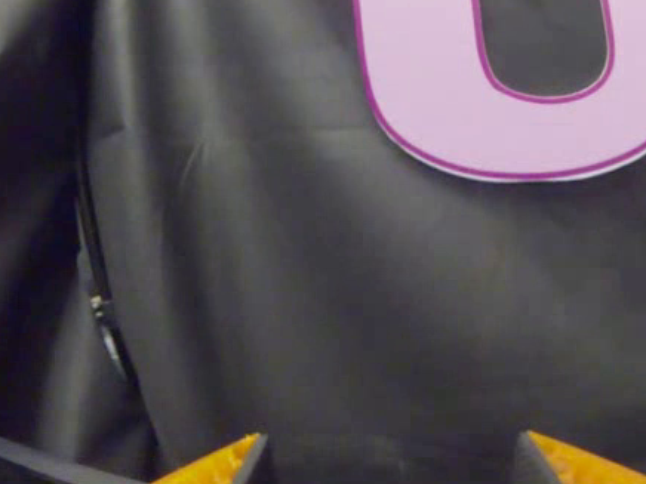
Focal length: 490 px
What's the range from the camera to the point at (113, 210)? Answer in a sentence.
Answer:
That's 41.2 cm.
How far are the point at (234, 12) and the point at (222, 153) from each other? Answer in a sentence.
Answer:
They're about 15.0 cm apart.
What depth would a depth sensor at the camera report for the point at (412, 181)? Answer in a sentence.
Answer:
I'd estimate 38.7 cm.
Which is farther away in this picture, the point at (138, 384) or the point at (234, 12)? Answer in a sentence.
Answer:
It's the point at (138, 384).
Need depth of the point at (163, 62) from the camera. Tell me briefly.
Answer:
Roughly 39.9 cm.
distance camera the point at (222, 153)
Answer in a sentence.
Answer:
It's about 42.0 cm away.
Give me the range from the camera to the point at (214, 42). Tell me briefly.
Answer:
Looks like 39.9 cm.
